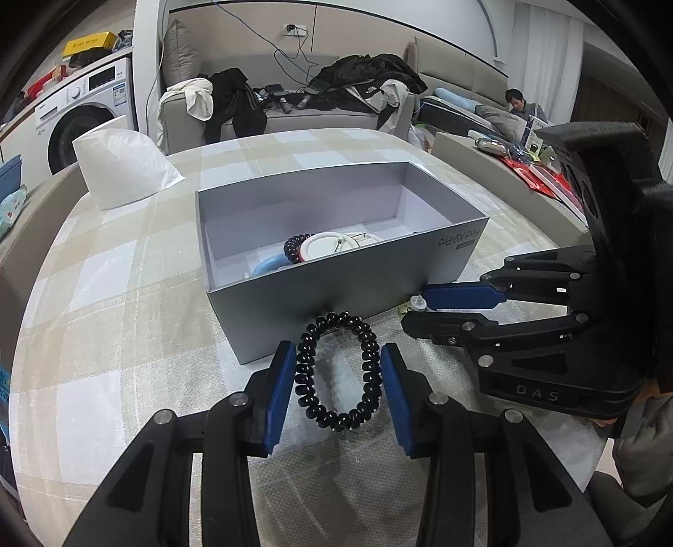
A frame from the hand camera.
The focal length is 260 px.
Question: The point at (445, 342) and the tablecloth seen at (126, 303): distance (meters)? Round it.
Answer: 0.22m

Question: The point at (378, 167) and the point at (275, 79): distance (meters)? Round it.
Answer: 1.51m

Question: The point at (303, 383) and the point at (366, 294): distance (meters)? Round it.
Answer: 0.06m

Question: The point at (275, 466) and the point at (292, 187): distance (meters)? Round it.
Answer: 0.17m

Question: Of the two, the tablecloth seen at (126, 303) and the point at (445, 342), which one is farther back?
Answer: The tablecloth seen at (126, 303)

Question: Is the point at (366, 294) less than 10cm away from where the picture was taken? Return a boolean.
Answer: False

